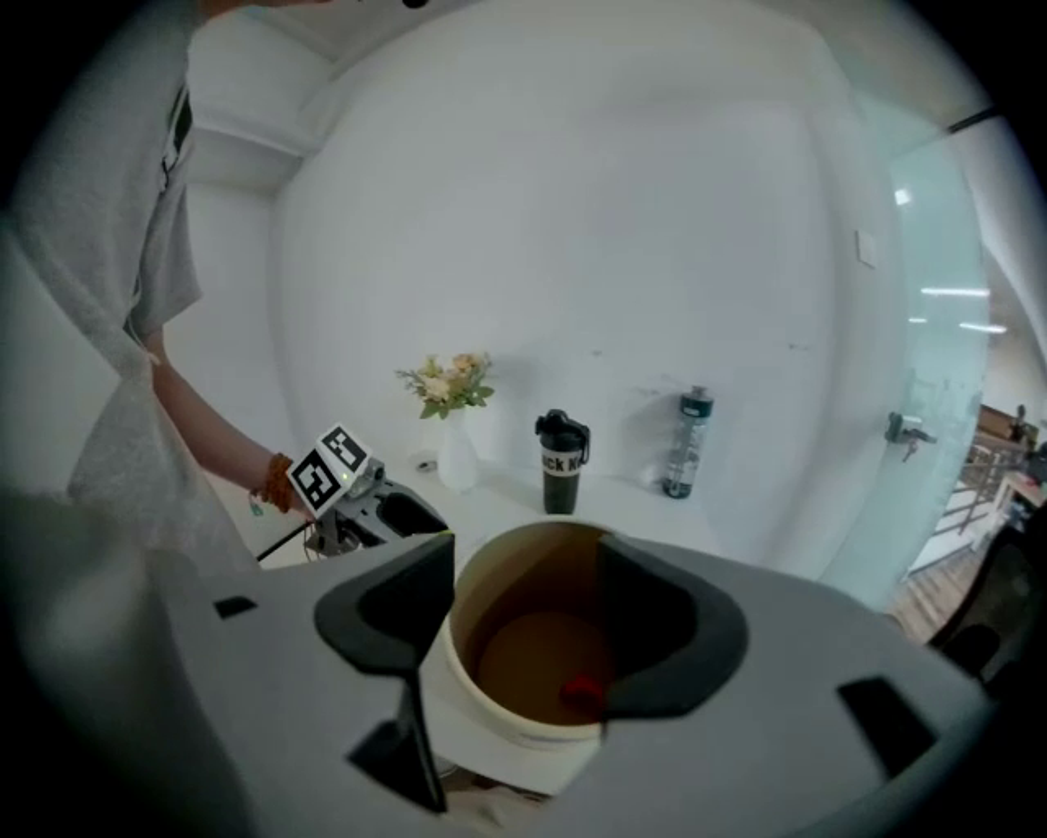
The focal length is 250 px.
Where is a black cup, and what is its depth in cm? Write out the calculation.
Pixel: (565, 441)
Opposite edges: (542, 461), (586, 461)
Apparent span = 586 - 542 = 44 px
Physical span ≈ 8.1 cm
Depth = focal length * physical span / apparent span = 250 * 8.1 / 44 = 46.0 cm
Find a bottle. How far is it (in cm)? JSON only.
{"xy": [696, 406], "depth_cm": 44.9}
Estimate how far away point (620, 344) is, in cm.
52.2
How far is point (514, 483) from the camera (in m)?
0.610
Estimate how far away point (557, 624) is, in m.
0.271
